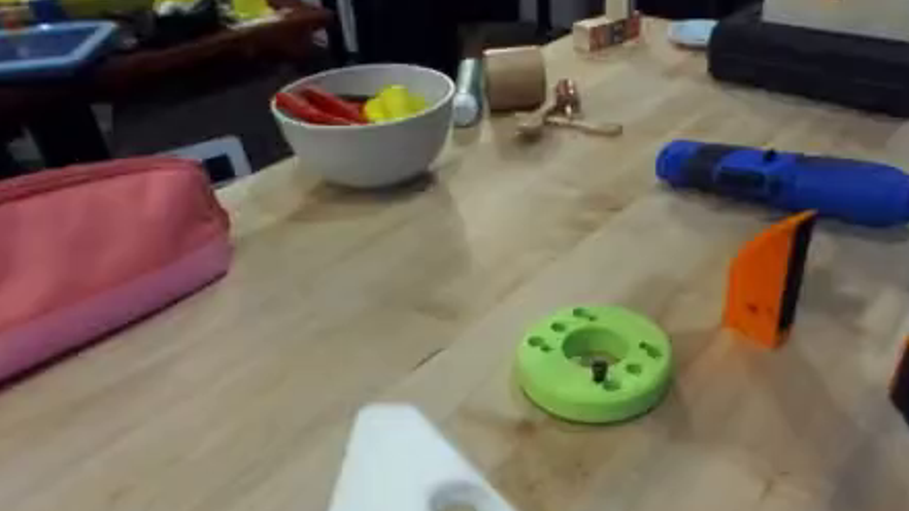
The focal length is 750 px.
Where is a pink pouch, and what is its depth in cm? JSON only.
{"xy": [46, 256], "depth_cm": 46.6}
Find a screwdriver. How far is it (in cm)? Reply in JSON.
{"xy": [860, 192], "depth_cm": 54.8}
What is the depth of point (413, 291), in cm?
52.3
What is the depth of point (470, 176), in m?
0.67
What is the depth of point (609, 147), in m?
0.71
